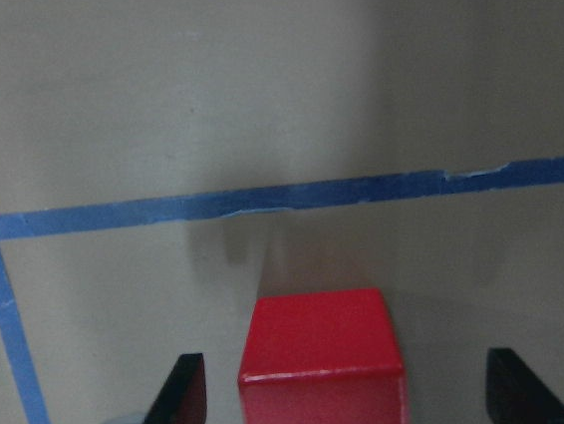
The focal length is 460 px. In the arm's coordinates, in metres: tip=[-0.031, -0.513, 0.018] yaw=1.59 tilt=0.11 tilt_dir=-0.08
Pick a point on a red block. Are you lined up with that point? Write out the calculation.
Red block: pixel (322, 367)
Where the gripper would land: (342, 361)
Error right in the image ≈ -0.007 m
Error up in the image ≈ 0.009 m
Image right, in the arm's axes = (cos(yaw), sin(yaw)) = (cos(1.59), sin(1.59)) = (-0.019, 1.000)
Image up, in the arm's axes = (-sin(yaw), cos(yaw)) = (-1.000, -0.019)
Move = error right × image right + error up × image up = -0.007 × (-0.019, 1.000) + 0.009 × (-1.000, -0.019) = (-0.009, -0.007) m
Target = tip + move = (-0.031, -0.513) + (-0.009, -0.007) = (-0.040, -0.520) m
Length of the move = √((-0.009)² + (-0.007)²) = 0.011 m
Lined up (within 0.02 m)? 0.011 < 0.02, so yes
